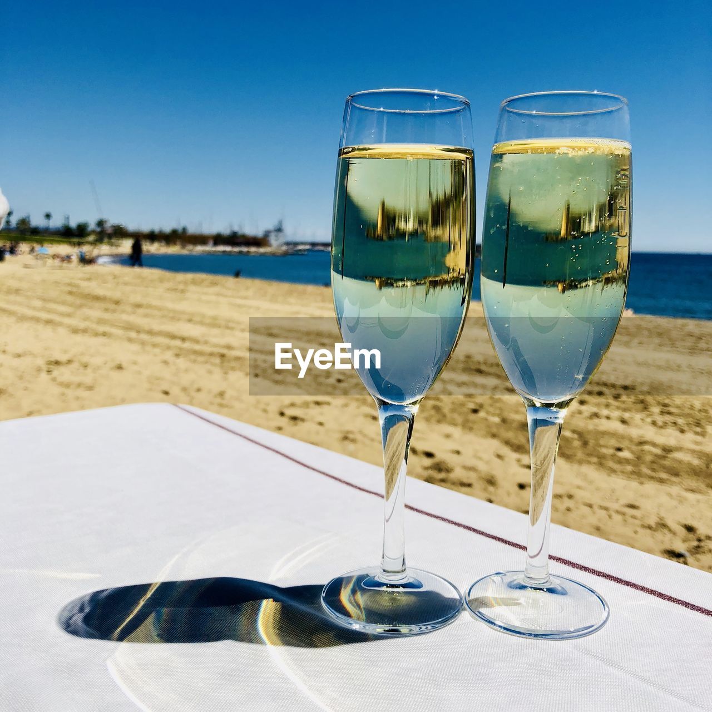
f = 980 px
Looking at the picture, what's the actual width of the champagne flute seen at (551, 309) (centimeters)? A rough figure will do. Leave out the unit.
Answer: 5
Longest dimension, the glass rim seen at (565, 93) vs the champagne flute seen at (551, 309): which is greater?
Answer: champagne flute
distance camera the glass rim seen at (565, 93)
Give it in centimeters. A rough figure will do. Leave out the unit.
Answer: 38
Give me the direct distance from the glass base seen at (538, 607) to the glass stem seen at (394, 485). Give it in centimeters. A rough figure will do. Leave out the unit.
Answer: 7
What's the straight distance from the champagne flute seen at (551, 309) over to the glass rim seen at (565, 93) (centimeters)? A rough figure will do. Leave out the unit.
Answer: 9
